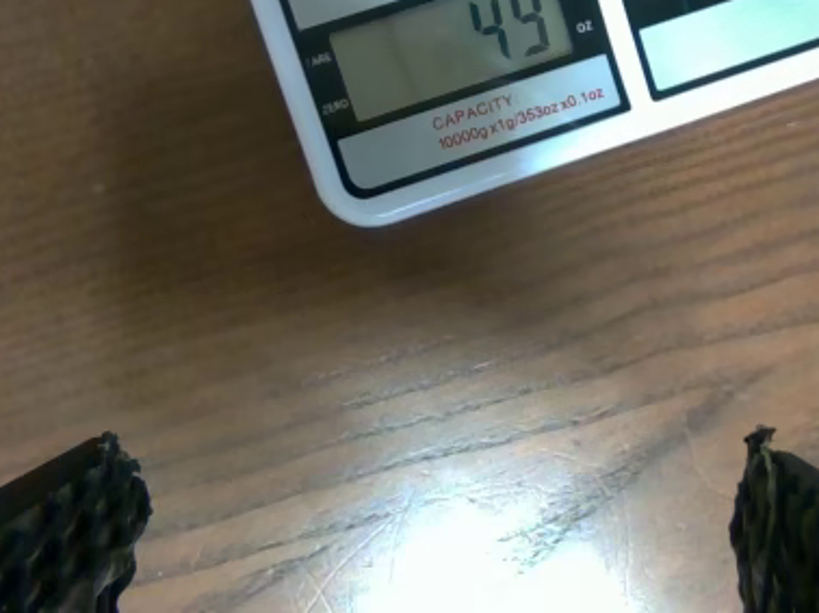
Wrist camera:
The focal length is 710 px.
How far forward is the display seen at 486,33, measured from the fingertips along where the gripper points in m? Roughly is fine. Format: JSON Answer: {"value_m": 0.09}
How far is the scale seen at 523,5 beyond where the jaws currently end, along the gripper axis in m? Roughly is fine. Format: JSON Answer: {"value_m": 0.09}
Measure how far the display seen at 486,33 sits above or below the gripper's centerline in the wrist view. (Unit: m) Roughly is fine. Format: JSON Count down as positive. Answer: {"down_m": -0.05}
